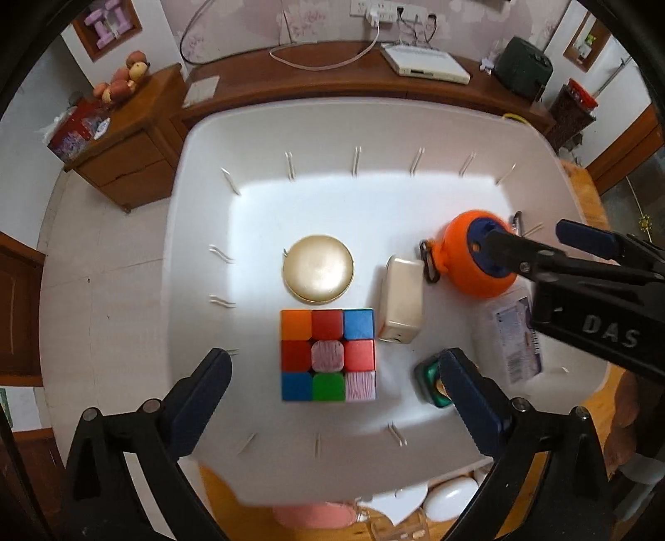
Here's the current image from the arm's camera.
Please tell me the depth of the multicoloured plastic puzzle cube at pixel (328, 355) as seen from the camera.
138 mm

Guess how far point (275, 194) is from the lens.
218 mm

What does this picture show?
A gripper is held over a white plastic bin containing a puzzle cube, a gold disc and a few other small objects, with wooden furniture in the room behind.

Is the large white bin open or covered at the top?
It is open at the top, so the things inside can be seen.

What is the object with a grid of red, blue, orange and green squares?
It is a puzzle cube.

